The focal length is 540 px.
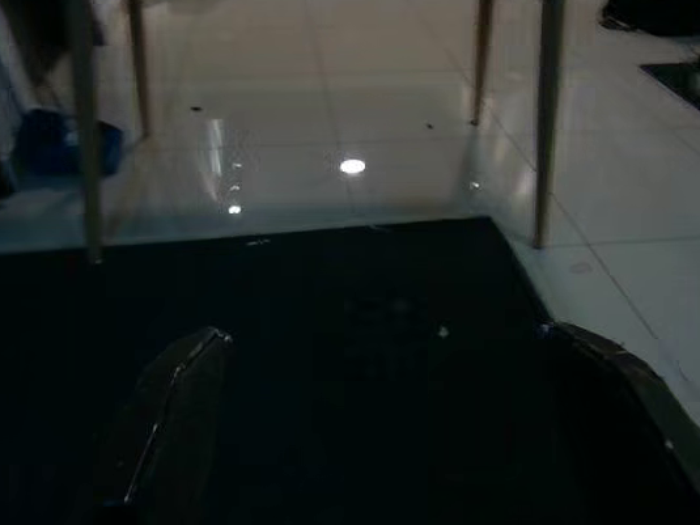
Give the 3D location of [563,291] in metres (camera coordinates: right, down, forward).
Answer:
(0.478, 0.064, 1.200)

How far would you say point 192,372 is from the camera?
0.284 feet

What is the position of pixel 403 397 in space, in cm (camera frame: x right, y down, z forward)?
(9.9, 24.8, 98.3)

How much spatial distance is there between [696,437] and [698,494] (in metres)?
0.010

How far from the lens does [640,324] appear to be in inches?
44.41

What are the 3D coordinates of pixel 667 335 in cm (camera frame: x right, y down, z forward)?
(65.7, 15.2, 110.2)

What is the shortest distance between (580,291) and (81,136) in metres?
1.104

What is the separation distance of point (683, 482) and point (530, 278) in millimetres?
1219

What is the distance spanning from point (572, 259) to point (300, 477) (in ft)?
2.682

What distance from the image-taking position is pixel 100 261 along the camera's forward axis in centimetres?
126.2

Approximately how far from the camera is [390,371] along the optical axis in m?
1.025

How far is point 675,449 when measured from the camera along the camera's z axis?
2.76 inches

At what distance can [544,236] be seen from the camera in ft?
4.231

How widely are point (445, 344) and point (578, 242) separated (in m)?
0.502

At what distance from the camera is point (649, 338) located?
1097mm

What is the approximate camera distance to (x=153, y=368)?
0.307 feet

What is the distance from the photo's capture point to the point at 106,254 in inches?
50.41
